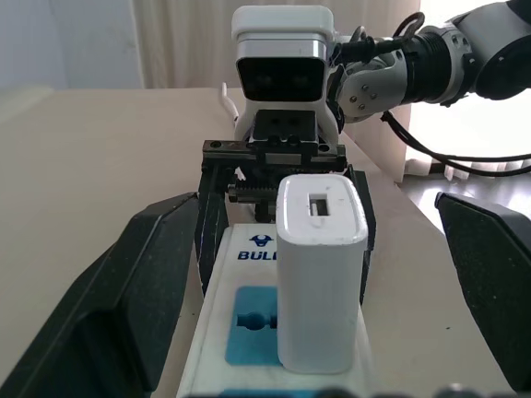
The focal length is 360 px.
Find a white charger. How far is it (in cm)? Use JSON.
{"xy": [320, 282], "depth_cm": 9.3}
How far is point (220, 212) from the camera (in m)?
0.18
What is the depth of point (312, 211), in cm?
10.4
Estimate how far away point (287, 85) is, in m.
0.18
